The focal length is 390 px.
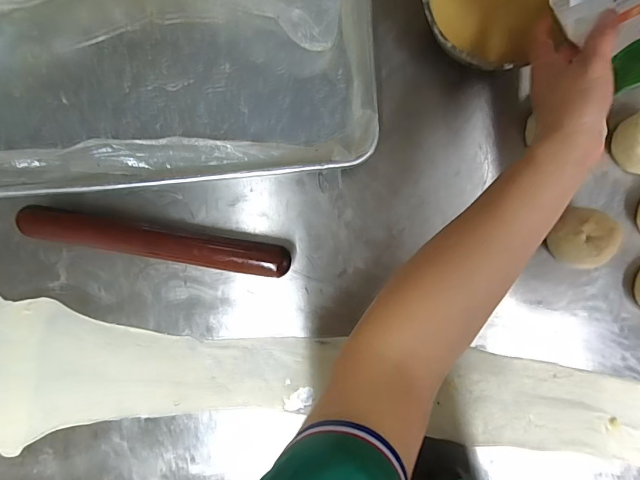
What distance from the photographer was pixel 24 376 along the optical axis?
1.559ft

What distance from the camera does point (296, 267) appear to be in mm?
472

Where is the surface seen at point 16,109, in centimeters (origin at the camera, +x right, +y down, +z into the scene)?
(-37.7, -16.1, 47.3)

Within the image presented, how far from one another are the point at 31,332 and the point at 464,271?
51.1 centimetres

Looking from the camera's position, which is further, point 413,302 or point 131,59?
point 131,59

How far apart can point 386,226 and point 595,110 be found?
8.95 inches

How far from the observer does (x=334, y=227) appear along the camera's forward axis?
18.65 inches

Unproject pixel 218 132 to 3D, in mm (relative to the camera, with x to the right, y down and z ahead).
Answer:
(-126, -132, 474)

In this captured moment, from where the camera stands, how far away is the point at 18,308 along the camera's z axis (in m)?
0.468

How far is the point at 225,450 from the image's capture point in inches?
18.37

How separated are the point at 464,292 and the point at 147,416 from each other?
41.8 cm

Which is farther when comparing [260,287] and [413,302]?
[260,287]

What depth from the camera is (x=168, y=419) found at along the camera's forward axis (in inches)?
18.48

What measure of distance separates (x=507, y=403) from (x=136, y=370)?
0.451m

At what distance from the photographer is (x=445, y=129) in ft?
1.665

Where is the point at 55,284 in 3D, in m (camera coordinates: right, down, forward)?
(-0.329, 0.056, 0.471)

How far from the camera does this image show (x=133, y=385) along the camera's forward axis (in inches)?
18.65

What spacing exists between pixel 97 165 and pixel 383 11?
39.5 centimetres

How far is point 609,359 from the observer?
467 millimetres

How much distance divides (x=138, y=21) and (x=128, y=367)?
0.430 m

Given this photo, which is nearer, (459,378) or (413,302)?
(413,302)
